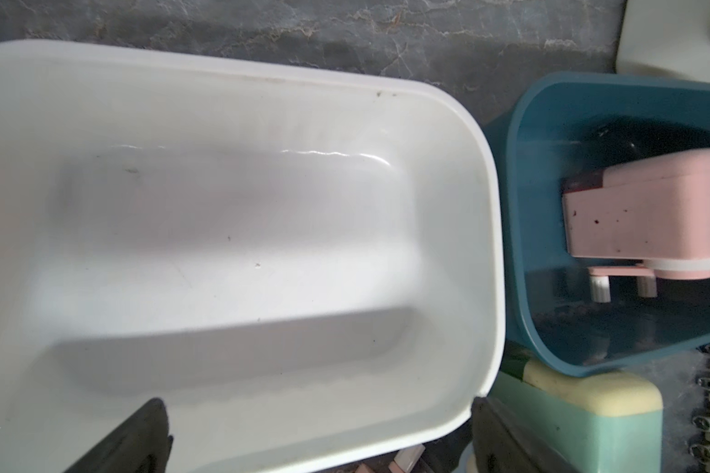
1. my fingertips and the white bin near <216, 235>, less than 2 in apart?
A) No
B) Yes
A) No
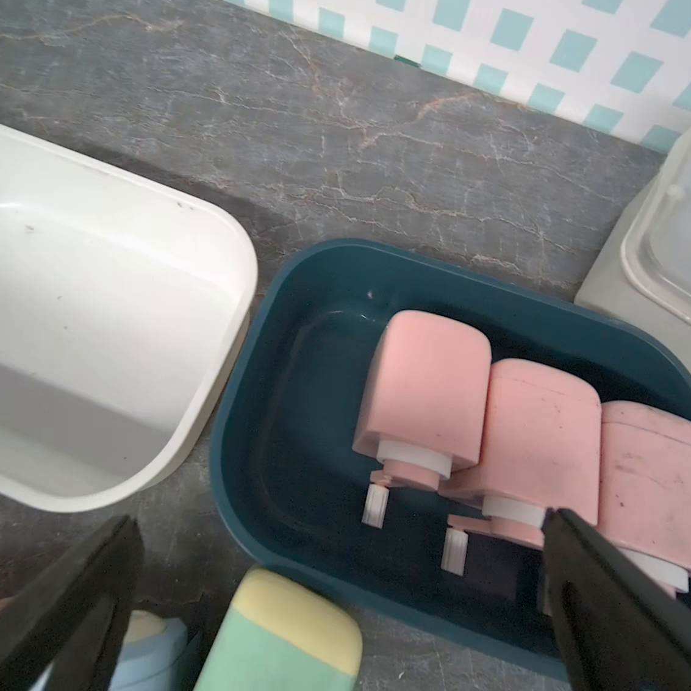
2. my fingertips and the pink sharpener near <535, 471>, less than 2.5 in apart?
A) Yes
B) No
B) No
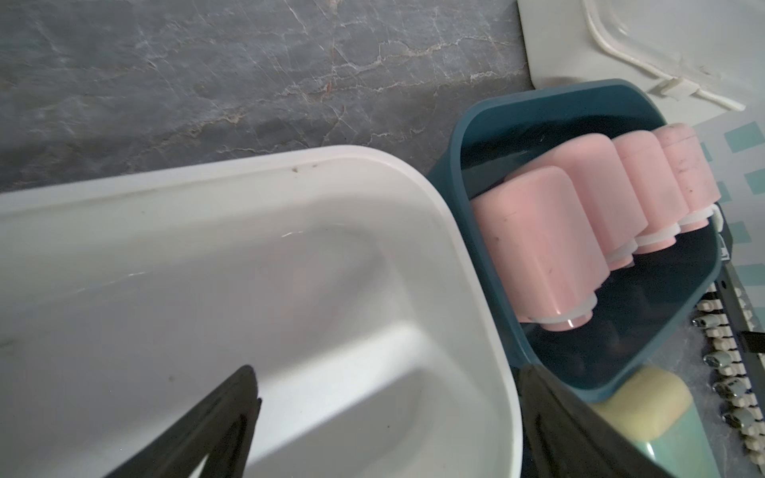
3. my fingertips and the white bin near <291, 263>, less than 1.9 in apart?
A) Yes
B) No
B) No
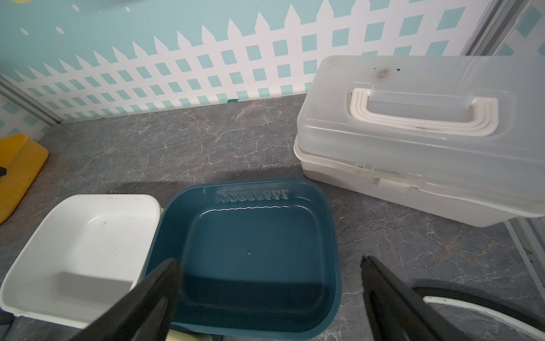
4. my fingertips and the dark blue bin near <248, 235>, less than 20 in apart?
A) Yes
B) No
A) Yes
